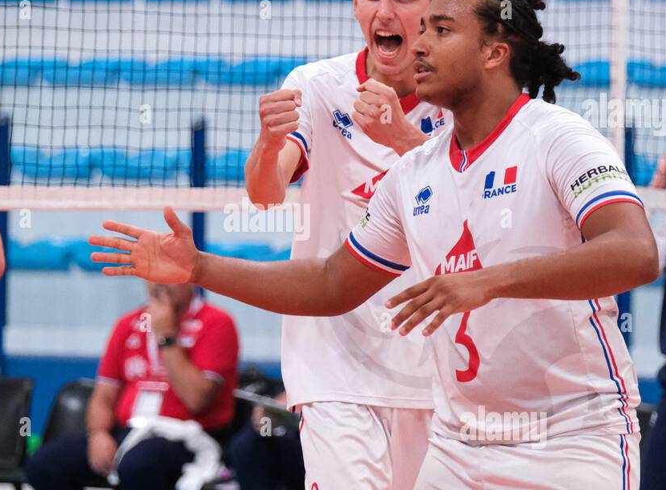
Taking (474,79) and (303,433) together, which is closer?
(474,79)

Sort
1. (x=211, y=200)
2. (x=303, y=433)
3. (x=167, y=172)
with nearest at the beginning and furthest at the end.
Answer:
1. (x=303, y=433)
2. (x=211, y=200)
3. (x=167, y=172)

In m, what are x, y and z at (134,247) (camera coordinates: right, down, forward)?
(-0.58, 0.01, 3.70)

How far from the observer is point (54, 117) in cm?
1143

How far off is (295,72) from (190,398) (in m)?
2.69

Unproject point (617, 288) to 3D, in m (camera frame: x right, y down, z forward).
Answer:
(0.70, 0.11, 3.17)

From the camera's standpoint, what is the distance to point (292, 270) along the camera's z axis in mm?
3949

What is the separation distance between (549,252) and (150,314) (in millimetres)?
4099

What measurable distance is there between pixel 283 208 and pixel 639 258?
2033 mm

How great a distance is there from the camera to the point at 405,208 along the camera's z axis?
385cm

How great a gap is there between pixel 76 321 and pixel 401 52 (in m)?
6.51

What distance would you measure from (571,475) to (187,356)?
390cm

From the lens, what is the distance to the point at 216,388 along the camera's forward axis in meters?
6.97

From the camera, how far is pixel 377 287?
4.00 meters

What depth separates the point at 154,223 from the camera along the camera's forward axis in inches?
402

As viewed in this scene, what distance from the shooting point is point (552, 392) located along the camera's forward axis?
353 centimetres

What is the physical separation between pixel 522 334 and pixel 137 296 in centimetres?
710

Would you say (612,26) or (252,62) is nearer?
(612,26)

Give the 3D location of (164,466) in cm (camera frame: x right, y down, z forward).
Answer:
(-89, 118, 676)

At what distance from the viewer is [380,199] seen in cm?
399

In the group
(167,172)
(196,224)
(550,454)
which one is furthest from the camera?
(167,172)

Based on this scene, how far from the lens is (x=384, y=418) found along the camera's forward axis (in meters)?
4.44

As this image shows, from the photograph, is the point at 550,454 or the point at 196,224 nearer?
the point at 550,454
